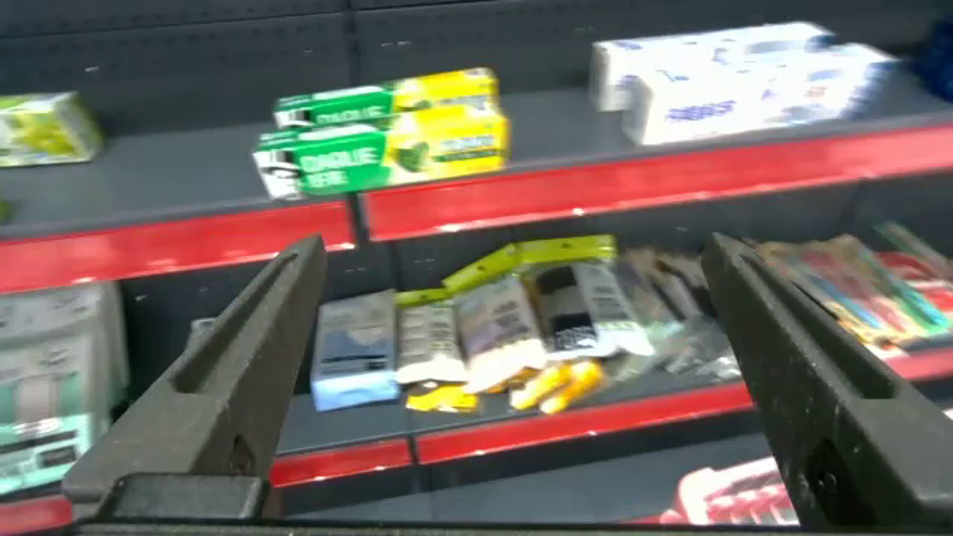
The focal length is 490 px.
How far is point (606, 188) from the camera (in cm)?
41.0
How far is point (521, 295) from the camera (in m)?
0.747
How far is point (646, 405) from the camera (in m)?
0.689
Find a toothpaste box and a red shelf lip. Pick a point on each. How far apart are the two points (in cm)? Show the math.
Toothpaste box: at (444, 142), depth ≈ 37.2 cm
Red shelf lip: at (508, 198), depth ≈ 40.0 cm
Gap in the image plane ≈ 6.4 cm
Depth gap = 40.0 - 37.2 = 2.8 cm
Straight-line distance = √(gap in the image plane² + depth gap²) = √(6.4² + 2.8²) = 7.0 cm
